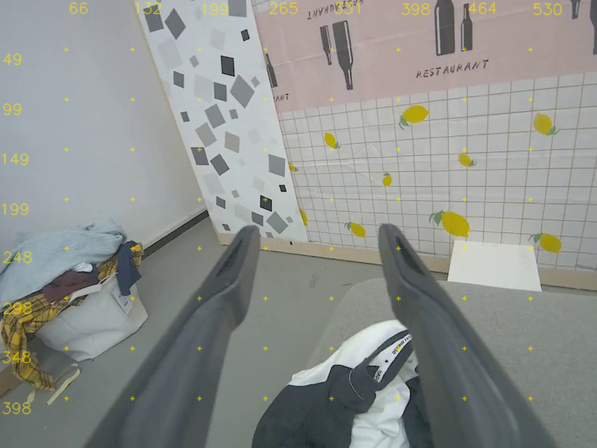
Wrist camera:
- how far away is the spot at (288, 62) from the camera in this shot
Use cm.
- 93.7 cm
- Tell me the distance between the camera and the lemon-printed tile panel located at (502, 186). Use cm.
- 82.8 cm
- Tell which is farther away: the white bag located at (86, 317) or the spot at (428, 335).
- the white bag located at (86, 317)
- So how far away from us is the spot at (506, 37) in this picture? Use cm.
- 66.3 cm
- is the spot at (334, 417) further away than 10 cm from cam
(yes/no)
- yes
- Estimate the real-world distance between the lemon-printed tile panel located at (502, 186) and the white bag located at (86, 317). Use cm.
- 136.3 cm
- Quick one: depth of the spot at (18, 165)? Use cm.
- 115.6 cm
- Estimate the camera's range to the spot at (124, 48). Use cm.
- 141.2 cm
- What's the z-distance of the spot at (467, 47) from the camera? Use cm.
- 70.8 cm
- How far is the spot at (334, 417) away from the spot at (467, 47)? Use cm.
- 83.8 cm
